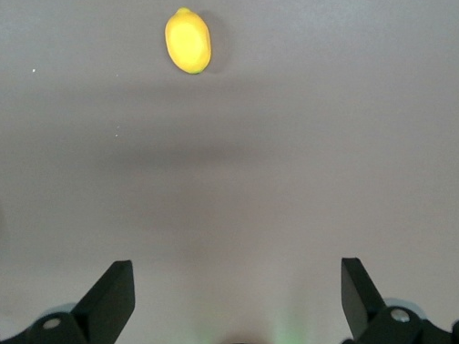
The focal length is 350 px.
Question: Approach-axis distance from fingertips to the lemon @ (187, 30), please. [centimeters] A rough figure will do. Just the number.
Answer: 33

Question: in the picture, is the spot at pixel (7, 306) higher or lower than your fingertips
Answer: lower

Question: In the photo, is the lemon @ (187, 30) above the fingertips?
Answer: yes

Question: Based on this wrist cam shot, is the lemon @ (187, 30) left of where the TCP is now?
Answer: yes

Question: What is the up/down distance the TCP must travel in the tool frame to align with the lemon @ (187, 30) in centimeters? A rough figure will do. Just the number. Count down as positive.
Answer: -17

